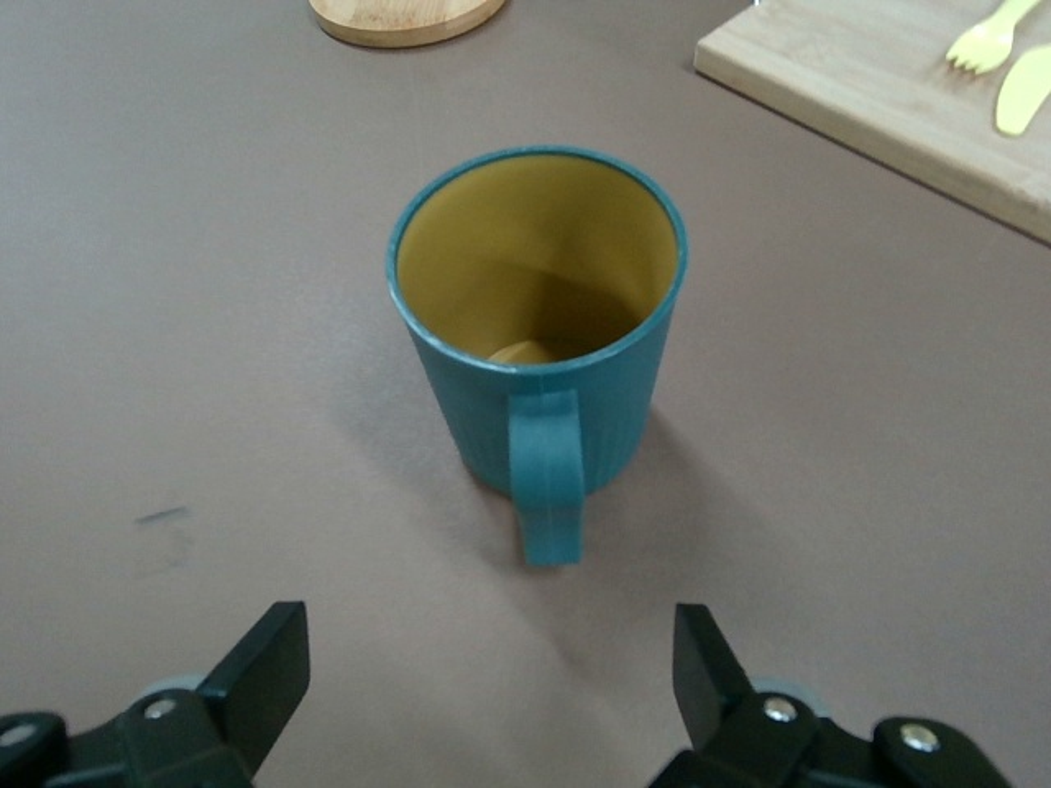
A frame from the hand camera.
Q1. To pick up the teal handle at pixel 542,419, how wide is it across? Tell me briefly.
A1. The teal handle at pixel 542,419 measures 0.7 in across.

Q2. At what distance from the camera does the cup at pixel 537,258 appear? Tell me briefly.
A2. The cup at pixel 537,258 appears at a camera distance of 8.9 in.

